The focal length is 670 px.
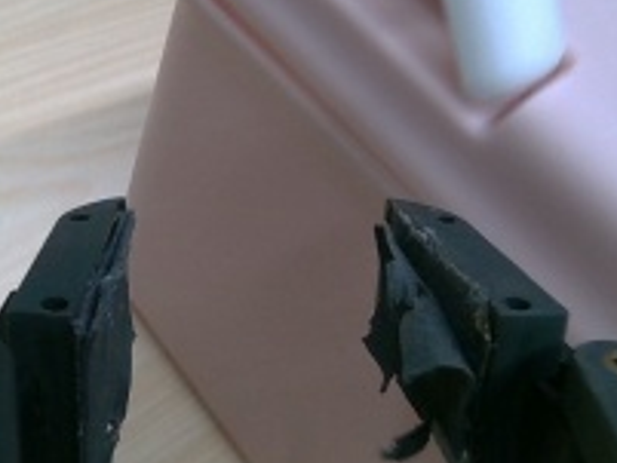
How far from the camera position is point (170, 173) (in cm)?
16.8

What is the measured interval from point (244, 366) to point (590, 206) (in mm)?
109

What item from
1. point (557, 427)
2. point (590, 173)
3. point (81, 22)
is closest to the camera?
point (557, 427)

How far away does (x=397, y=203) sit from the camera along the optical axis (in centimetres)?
10.0

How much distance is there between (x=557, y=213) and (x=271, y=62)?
56mm

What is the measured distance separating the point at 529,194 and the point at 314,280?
0.05 metres

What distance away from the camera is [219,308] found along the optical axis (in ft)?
0.60

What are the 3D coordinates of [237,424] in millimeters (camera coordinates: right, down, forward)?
(-22, 59, 204)

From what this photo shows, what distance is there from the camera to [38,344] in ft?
0.23

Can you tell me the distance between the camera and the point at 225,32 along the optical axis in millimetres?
130

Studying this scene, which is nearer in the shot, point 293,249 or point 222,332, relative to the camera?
point 293,249

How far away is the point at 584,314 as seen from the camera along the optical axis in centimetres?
9.6

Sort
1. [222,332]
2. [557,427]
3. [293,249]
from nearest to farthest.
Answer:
[557,427] → [293,249] → [222,332]

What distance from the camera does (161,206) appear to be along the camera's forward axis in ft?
0.58

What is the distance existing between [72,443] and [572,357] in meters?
0.06

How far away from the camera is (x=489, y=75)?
10.7cm

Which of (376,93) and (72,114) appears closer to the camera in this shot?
(376,93)

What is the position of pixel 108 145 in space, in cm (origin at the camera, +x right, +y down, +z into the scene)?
(-8.3, -3.6, 26.6)

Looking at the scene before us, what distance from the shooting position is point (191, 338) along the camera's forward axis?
0.655ft

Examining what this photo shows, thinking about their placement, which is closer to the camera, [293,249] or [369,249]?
[369,249]

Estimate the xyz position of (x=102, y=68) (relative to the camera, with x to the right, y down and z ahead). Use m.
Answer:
(-0.094, -0.074, 0.292)

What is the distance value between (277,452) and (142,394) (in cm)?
4.9

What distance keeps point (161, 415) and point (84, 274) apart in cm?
14.5
